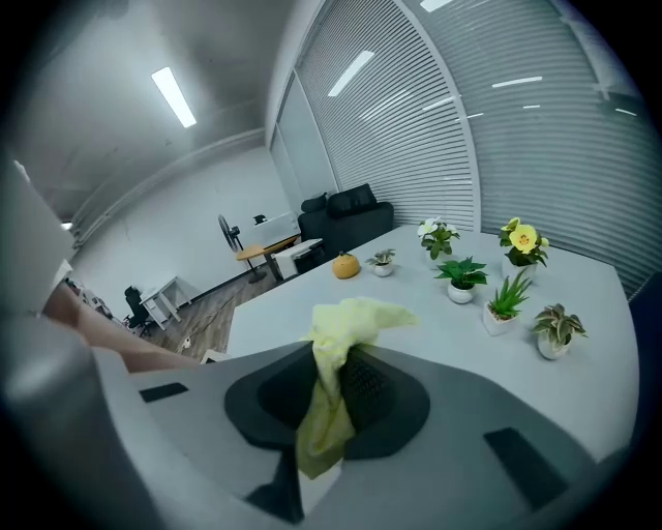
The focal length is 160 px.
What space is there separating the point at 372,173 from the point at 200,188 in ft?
11.195

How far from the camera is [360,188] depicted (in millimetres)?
937

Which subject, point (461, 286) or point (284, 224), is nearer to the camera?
point (461, 286)

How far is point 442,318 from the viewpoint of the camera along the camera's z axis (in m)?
0.278

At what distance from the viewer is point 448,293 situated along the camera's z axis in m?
0.324

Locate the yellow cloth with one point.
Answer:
(342, 327)

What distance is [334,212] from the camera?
3.546 feet

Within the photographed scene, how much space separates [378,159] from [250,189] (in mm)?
2944

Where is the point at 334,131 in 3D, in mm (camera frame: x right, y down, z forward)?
(43, -1050, 1030)

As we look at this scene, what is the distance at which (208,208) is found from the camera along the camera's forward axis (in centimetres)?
262.3

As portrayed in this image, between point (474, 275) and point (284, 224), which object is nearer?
point (474, 275)

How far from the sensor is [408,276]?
0.442 meters

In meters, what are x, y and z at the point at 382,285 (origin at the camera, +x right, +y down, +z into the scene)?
(0.158, 0.065, 0.451)

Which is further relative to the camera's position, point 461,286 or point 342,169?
point 342,169

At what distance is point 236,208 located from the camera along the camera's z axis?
2.854 m

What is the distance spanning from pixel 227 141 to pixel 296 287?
10.983ft

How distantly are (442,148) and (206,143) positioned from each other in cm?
359.2

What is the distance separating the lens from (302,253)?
47.14 inches
